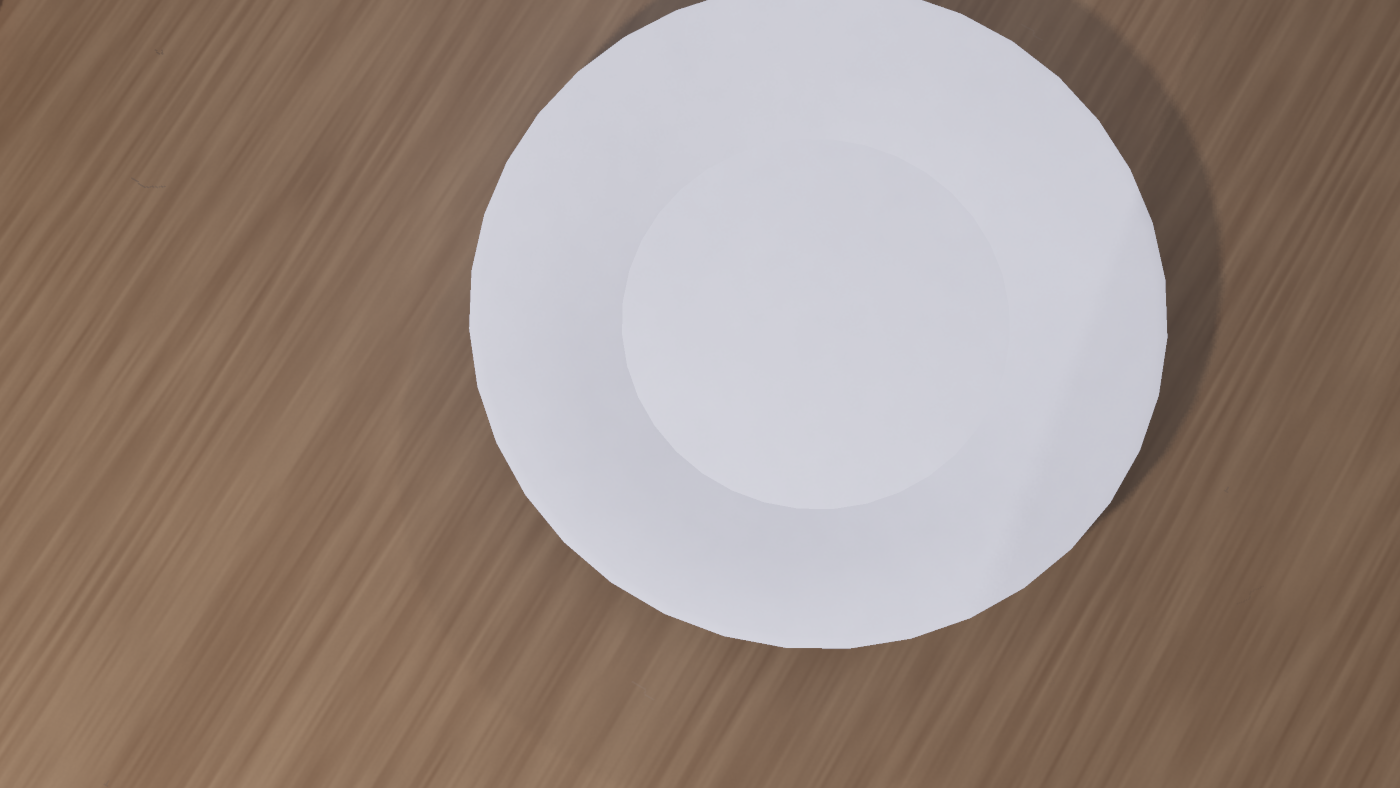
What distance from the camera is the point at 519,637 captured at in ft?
2.194

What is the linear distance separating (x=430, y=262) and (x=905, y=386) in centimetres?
13.4

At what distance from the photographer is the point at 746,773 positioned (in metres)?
0.659

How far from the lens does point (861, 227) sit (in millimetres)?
695

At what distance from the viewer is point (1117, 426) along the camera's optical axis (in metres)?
0.666

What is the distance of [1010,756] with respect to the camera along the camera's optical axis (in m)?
0.660

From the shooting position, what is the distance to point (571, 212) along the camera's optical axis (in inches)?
27.09

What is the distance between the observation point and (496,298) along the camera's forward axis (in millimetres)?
676

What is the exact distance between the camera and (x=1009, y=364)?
2.244 feet

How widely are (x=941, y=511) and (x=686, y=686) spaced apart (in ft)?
0.266

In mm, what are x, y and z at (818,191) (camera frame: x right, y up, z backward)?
(33, 56, -698)

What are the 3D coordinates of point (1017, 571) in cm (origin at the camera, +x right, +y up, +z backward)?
(8.2, -4.6, -65.5)

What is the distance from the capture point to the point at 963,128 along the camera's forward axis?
2.284 feet

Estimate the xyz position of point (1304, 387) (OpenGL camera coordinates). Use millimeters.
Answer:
(163, 2, -686)

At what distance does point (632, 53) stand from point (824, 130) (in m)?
0.057

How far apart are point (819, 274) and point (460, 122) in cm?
10.9

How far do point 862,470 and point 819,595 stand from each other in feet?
0.129

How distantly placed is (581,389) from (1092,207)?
146mm
